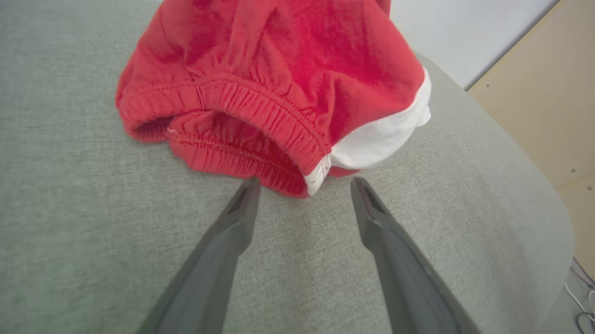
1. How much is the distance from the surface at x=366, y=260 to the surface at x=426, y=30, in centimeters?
Approximately 83.5 cm
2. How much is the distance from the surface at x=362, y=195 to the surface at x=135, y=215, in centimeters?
Approximately 11.0 cm
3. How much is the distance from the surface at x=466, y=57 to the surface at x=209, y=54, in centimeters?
Approximately 112.6 cm
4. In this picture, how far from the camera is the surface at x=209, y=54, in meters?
Approximately 0.114 m
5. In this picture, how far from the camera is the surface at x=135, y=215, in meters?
Approximately 0.110 m
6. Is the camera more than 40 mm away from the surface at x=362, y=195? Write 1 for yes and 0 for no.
1
